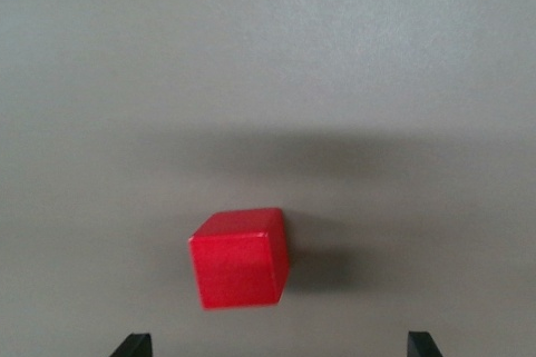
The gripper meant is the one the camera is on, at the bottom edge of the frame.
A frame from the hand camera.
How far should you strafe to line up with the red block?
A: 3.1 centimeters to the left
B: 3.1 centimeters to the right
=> A: 3.1 centimeters to the left
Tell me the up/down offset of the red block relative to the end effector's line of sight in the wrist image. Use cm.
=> 0.7 centimeters up
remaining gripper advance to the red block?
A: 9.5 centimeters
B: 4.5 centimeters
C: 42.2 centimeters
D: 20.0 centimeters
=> A: 9.5 centimeters
